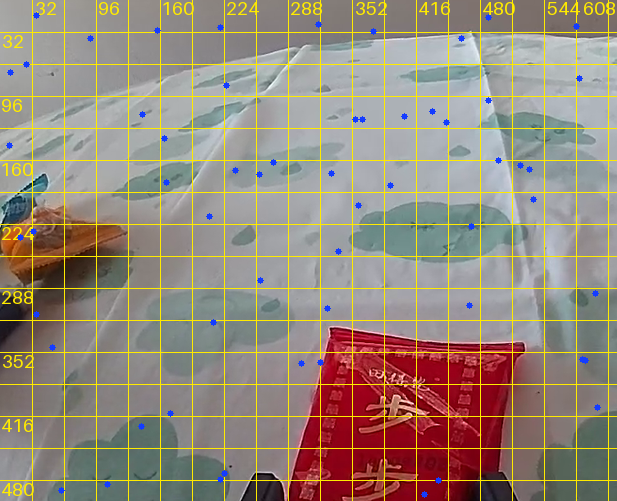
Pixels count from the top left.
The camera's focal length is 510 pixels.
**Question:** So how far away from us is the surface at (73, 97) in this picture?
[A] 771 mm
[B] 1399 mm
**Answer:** [B]

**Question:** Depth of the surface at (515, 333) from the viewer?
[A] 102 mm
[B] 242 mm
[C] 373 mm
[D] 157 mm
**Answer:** [D]

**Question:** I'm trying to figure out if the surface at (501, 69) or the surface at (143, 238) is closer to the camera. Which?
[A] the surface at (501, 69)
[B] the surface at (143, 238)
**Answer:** [B]

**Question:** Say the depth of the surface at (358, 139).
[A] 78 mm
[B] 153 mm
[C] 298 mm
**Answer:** [C]

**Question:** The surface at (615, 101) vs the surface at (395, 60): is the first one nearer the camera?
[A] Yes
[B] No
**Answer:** [A]

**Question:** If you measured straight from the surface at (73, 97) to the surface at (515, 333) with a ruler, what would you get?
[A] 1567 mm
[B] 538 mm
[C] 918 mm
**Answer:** [A]

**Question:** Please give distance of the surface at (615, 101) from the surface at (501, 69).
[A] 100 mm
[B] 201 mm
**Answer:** [A]

